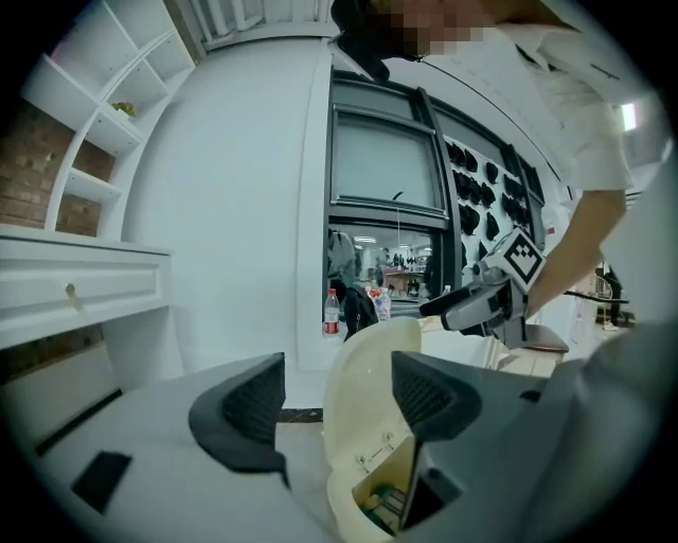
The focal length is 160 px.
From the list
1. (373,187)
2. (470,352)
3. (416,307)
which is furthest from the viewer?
(416,307)

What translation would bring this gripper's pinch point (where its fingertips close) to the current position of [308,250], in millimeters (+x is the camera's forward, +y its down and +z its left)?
(455, -136, 109)

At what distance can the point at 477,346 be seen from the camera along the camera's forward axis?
0.721 m

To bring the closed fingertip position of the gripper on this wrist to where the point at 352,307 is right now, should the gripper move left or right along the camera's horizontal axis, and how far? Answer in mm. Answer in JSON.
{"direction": "right", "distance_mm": 53}

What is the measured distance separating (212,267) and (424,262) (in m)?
1.277

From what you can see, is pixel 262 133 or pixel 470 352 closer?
pixel 262 133

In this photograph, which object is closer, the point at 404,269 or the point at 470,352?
the point at 470,352

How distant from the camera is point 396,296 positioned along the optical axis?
3.559 feet

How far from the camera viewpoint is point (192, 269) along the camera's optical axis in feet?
1.675

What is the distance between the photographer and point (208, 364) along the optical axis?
51.6cm

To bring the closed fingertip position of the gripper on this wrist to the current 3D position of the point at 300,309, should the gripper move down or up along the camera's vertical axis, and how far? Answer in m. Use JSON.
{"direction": "down", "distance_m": 0.076}

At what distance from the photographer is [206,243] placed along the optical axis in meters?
0.518

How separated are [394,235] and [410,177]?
46.4 centimetres

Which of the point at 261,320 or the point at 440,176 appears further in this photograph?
the point at 440,176

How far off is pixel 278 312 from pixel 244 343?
0.638ft

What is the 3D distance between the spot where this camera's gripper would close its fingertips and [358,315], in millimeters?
510

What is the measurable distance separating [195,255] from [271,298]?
0.369m

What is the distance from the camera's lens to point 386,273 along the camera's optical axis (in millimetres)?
1065

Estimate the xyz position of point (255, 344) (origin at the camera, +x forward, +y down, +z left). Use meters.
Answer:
(0.548, 0.273, 0.313)

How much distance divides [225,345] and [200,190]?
2.149 ft

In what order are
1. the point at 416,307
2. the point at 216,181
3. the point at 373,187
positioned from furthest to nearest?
the point at 416,307 → the point at 373,187 → the point at 216,181

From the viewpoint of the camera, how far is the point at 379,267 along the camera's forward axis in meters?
1.057

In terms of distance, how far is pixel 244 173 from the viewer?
0.532 m

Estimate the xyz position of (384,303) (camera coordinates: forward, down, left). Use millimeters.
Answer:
(750, 148, -230)

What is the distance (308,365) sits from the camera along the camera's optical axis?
0.570m

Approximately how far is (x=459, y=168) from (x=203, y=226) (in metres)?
1.914

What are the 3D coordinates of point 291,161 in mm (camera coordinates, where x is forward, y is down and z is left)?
(555, -454, 182)
